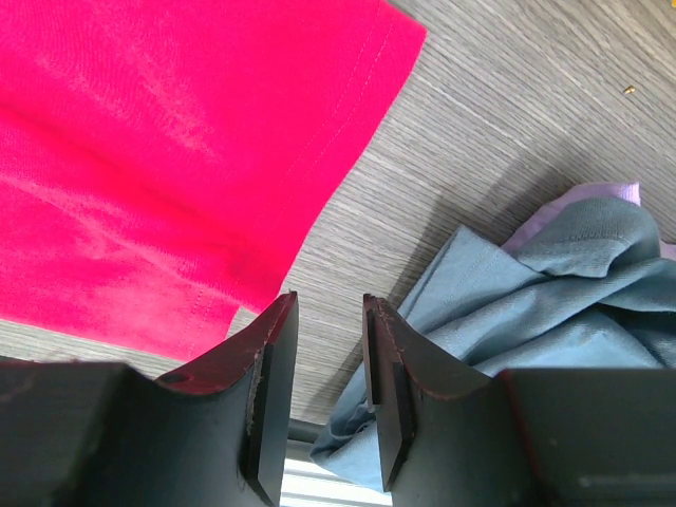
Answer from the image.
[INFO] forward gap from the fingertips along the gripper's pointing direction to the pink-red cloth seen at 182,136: 0.058 m
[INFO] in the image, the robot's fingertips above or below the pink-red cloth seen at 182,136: below
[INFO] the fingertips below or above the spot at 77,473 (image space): above
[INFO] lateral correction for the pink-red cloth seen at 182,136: left
